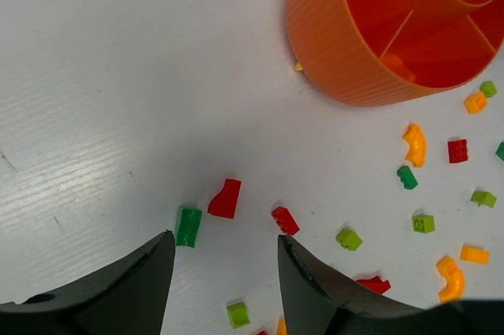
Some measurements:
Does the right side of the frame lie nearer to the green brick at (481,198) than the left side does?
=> yes
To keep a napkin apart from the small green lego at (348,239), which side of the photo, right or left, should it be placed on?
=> left
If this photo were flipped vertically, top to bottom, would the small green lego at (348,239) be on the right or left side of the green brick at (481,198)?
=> left
